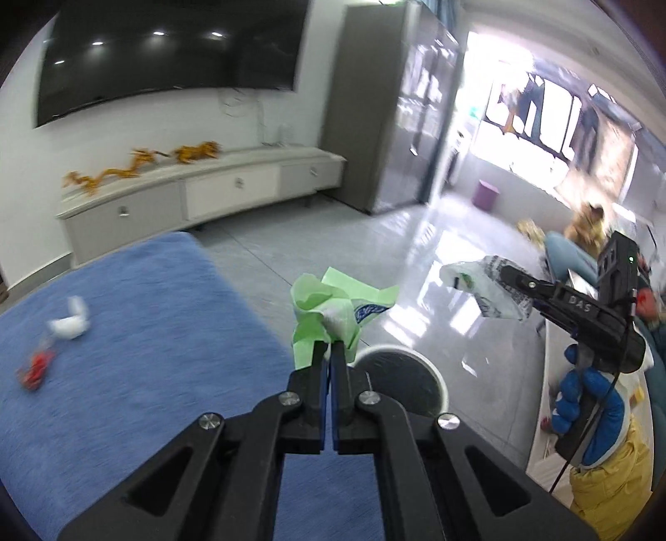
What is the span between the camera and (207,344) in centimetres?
27.4

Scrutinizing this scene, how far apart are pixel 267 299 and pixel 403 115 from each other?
1488mm

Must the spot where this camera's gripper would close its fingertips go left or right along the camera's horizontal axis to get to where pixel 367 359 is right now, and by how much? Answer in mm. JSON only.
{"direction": "right", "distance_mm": 89}

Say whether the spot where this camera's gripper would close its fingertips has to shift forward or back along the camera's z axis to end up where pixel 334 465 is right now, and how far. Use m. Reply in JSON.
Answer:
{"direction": "forward", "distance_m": 0.064}

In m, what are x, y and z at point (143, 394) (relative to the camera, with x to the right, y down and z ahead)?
(-0.201, 0.124, 0.203)

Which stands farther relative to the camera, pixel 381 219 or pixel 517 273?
pixel 381 219

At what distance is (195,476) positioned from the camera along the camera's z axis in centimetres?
4.3

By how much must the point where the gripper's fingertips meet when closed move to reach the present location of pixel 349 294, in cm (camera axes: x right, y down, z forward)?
(1.3, -2.6, 3.0)

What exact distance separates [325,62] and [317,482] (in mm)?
2176

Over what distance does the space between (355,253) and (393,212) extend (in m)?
0.861

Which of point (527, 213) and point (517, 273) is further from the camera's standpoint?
point (527, 213)

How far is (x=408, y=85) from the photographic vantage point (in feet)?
4.205

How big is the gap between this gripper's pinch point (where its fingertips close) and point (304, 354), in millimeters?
14

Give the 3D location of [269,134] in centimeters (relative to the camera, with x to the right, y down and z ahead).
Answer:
(-40.6, -98.8, 148.9)

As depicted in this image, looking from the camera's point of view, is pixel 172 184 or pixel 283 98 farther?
pixel 283 98

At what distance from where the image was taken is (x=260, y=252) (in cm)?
126.4

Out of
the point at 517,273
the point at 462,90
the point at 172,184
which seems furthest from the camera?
the point at 462,90

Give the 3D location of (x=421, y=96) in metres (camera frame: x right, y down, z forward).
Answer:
(0.692, -1.376, 1.450)

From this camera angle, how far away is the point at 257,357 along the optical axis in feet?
0.911

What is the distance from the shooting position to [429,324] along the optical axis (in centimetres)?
106.4

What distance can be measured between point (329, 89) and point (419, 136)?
80.4cm

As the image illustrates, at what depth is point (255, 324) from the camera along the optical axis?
313mm

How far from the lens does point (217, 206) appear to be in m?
1.224

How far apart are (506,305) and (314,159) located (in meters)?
1.615

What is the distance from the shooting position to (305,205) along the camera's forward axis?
5.918 ft

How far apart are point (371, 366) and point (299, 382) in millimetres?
556

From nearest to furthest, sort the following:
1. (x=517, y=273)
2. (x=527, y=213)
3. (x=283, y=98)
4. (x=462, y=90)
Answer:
(x=517, y=273) < (x=283, y=98) < (x=462, y=90) < (x=527, y=213)
